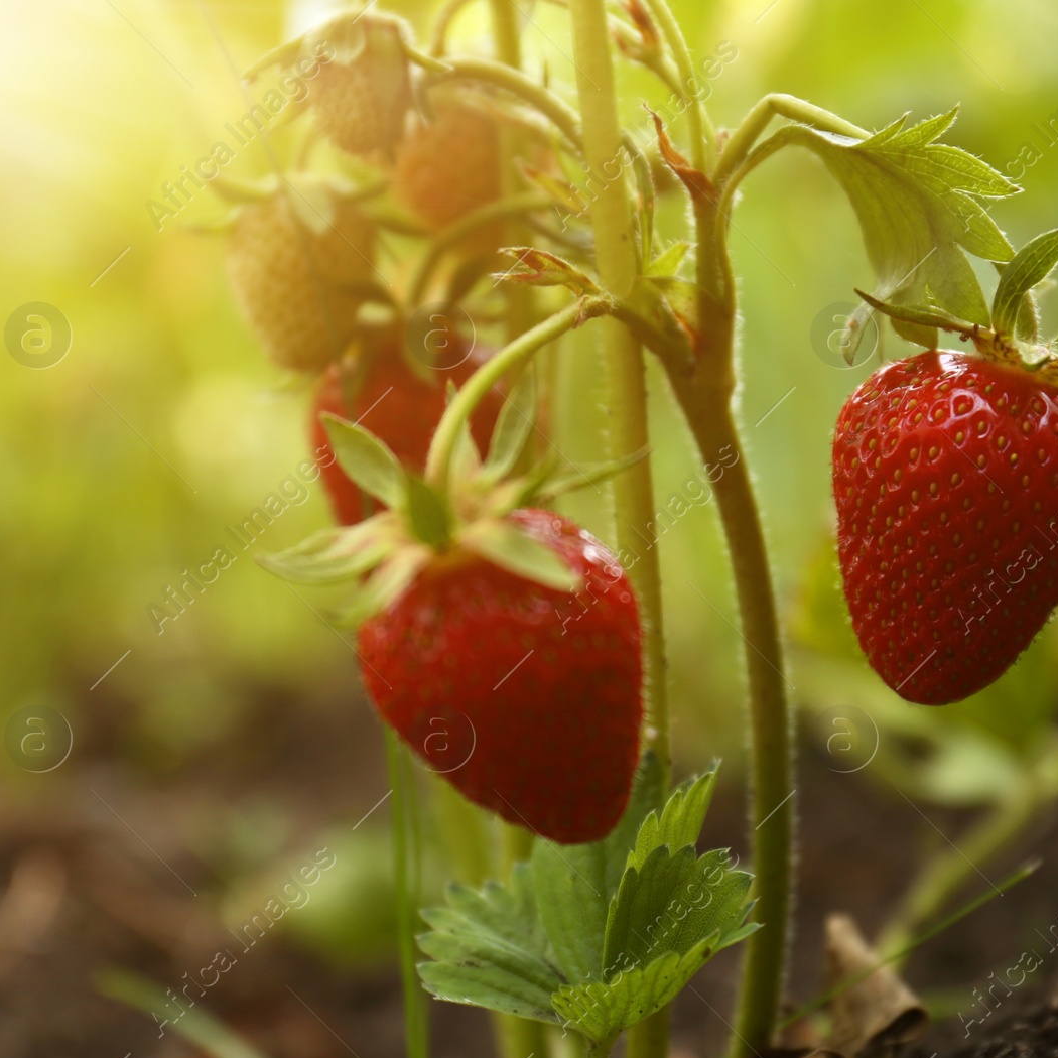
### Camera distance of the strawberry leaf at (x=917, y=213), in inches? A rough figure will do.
About 7 in.

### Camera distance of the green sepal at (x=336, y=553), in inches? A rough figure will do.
About 7 in.

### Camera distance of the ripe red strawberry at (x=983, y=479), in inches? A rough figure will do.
About 7 in.

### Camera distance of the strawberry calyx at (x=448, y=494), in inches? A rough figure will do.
About 7 in.

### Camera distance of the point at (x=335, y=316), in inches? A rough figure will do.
About 9 in.

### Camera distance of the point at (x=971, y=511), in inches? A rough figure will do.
About 7 in.

